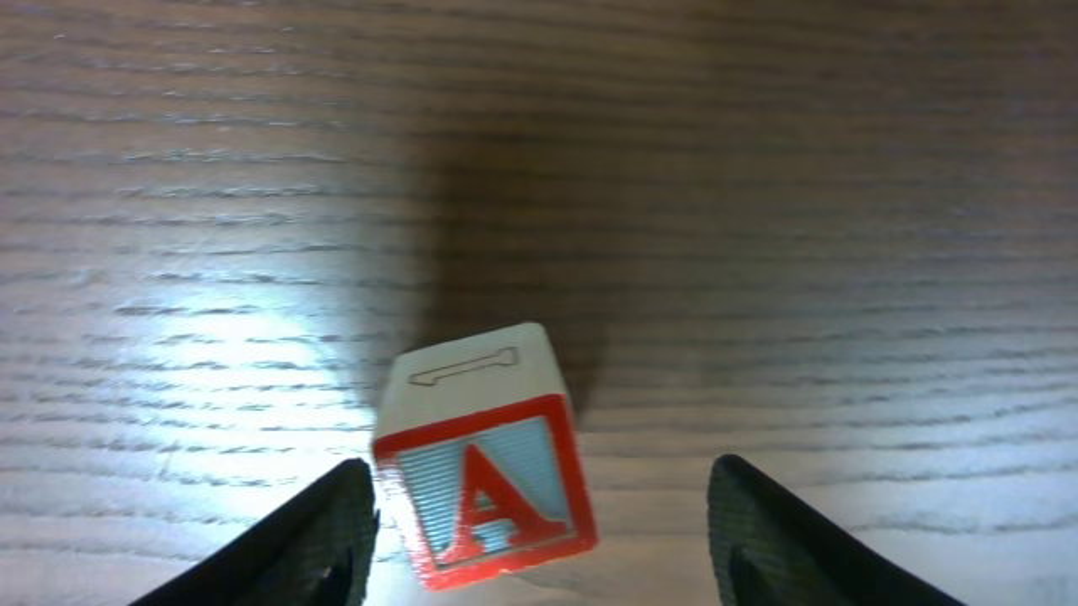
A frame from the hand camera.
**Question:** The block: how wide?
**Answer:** ~2.9 cm.

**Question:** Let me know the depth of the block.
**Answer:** ~8.2 cm.

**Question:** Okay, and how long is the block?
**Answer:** ~4.0 cm.

